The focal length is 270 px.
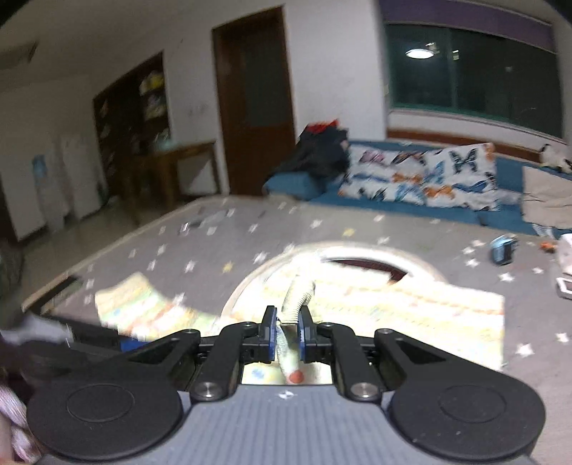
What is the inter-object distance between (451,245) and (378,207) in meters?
1.185

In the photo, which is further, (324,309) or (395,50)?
(395,50)

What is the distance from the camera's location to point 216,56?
2.164 metres

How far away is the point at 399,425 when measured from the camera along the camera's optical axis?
0.138 ft

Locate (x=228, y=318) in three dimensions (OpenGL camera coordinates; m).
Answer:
(-0.074, -0.092, -0.331)

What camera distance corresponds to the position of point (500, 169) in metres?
1.407

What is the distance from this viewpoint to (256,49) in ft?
6.939

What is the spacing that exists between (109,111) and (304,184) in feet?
12.962

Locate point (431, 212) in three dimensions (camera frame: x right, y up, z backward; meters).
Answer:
(0.910, 0.222, -1.480)

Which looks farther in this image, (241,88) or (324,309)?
(241,88)

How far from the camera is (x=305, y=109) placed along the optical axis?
2096 mm

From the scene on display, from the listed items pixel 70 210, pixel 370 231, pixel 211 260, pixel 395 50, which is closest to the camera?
pixel 211 260

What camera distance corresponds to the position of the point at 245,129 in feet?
8.533

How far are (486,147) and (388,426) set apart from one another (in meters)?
2.079

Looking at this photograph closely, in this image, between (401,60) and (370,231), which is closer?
(370,231)

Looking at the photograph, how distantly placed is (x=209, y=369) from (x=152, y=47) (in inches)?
153.99

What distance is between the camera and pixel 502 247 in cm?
35.4

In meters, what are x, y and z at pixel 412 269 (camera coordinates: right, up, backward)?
(0.206, -0.035, -0.397)

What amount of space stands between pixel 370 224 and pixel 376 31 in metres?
2.025

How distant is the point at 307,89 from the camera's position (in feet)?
6.579

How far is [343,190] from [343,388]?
6.111 feet

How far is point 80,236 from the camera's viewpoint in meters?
2.772

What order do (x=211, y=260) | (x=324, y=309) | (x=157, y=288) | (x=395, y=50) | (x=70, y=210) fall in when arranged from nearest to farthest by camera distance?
(x=324, y=309) < (x=157, y=288) < (x=211, y=260) < (x=395, y=50) < (x=70, y=210)
